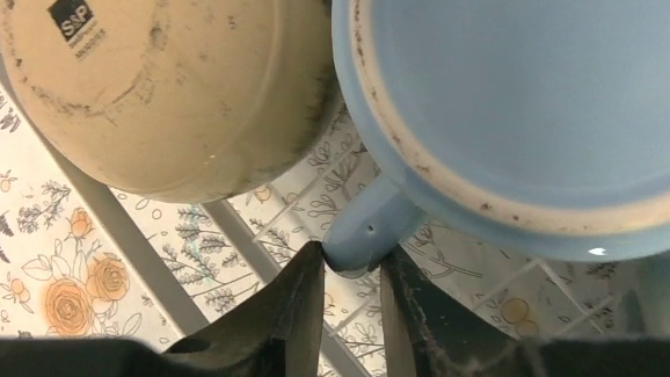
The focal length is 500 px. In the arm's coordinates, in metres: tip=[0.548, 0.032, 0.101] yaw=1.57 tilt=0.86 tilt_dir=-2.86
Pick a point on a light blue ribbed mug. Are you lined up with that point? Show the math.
Light blue ribbed mug: pixel (587, 51)
Going straight down, the gripper lands at: (352, 253)
Gap right in the image ≈ 0.061 m
Gap up in the image ≈ 0.049 m
Image right, in the arm's axes = (cos(yaw), sin(yaw)) = (cos(1.57), sin(1.57)) = (0.001, 1.000)
Image up, in the arm's axes = (-sin(yaw), cos(yaw)) = (-1.000, 0.001)
Move = gap right · image right + gap up · image up = 0.061 · (0.001, 1.000) + 0.049 · (-1.000, 0.001) = (-0.049, 0.061) m
New position = tip + move = (0.548, 0.032) + (-0.049, 0.061) = (0.499, 0.093) m
Distance to move = √((-0.049)² + 0.061²) = 0.078 m
Lined up (within 0.02 m)? 0.078 ≥ 0.02, so no
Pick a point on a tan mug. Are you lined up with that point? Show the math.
Tan mug: pixel (164, 31)
Going straight down, the gripper lands at: (352, 253)
Gap right in the image ≈ -0.034 m
Gap up in the image ≈ 0.059 m
Image right, in the arm's axes = (cos(yaw), sin(yaw)) = (cos(1.57), sin(1.57)) = (0.001, 1.000)
Image up, in the arm's axes = (-sin(yaw), cos(yaw)) = (-1.000, 0.001)
Move = gap right · image right + gap up · image up = -0.034 · (0.001, 1.000) + 0.059 · (-1.000, 0.001) = (-0.059, -0.034) m
New position = tip + move = (0.548, 0.032) + (-0.059, -0.034) = (0.489, -0.002) m
Distance to move = √((-0.059)² + (-0.034)²) = 0.068 m
Lined up (within 0.02 m)? 0.068 ≥ 0.02, so no
